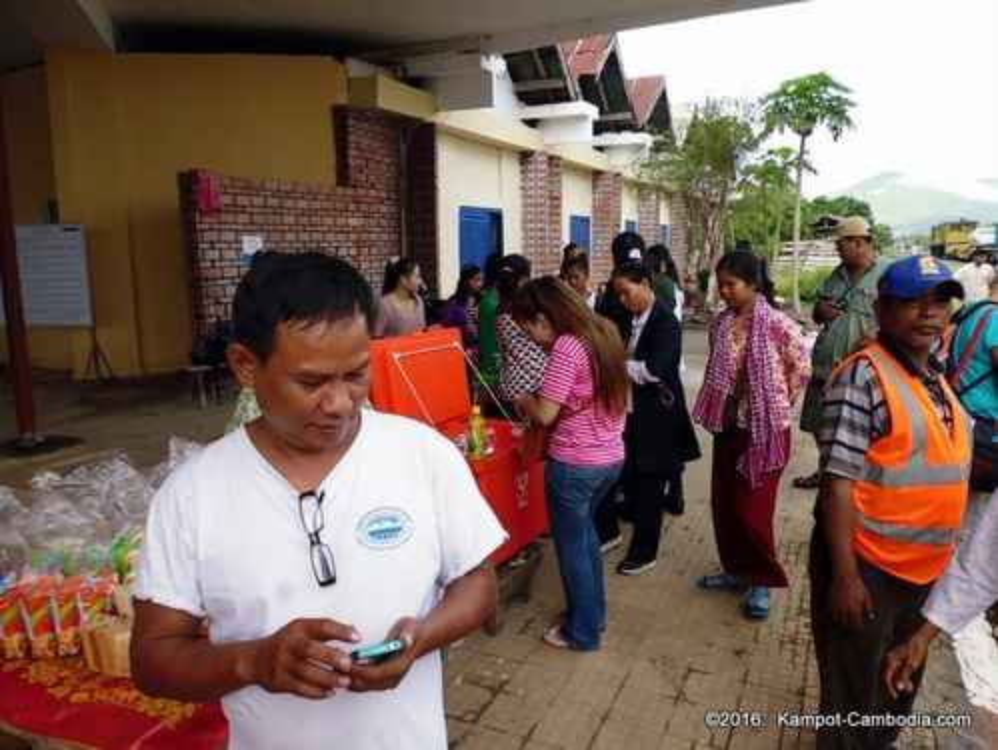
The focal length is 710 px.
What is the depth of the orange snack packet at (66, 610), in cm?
211.7
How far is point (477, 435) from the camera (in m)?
3.291
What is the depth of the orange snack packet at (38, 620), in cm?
211.3
